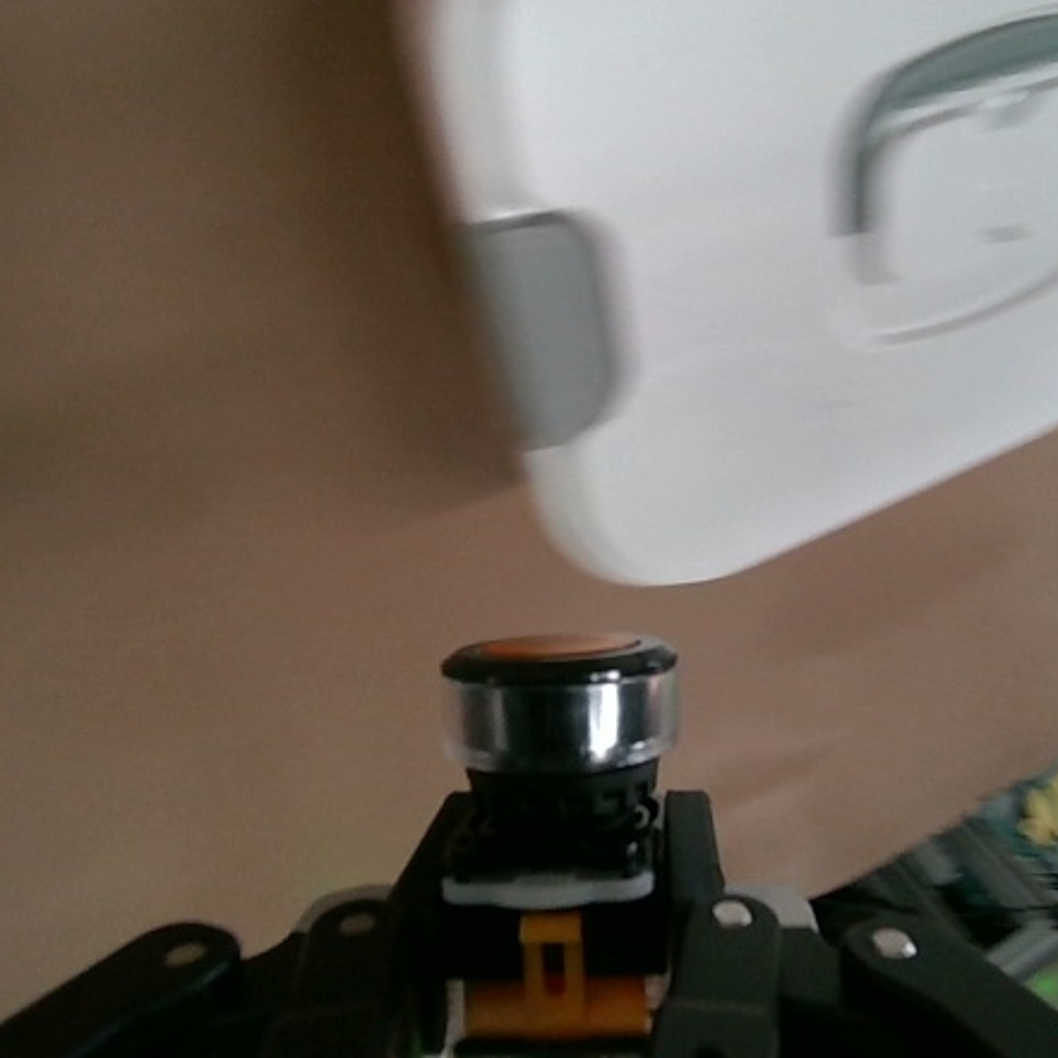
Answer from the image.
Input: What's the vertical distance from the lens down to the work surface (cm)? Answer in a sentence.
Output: The camera is at 36.9 cm.
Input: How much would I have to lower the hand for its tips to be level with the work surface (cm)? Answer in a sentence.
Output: The drop is 27.4 cm.
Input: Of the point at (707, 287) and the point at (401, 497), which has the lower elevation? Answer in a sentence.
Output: The point at (401, 497) is lower.
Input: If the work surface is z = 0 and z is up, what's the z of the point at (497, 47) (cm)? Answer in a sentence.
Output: It's 15.6 cm up.
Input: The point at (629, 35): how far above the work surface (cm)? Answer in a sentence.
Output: Its height is 15.6 cm.
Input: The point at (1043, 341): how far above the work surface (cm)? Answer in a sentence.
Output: It's 15.5 cm up.
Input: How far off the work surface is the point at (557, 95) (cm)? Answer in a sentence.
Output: Its height is 15.6 cm.
